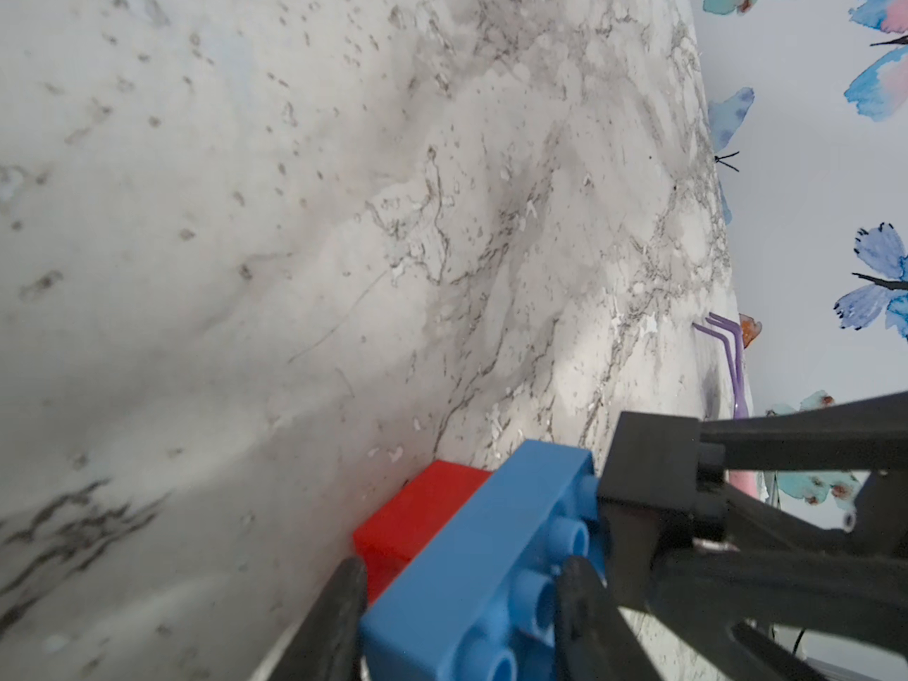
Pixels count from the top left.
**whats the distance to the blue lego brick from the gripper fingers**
0.021 metres

